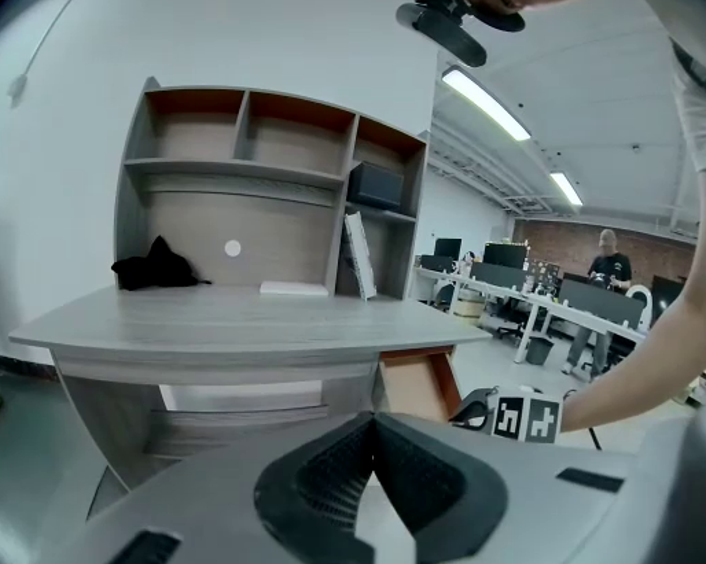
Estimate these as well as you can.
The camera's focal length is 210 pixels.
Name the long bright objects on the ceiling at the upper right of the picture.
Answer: ceiling lights
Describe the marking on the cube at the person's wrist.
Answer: black and white square marker patterns
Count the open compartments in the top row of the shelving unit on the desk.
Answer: three
How far is the desk at pixel (x=246, y=321) from me, looking through this camera?
Answer: 34 cm
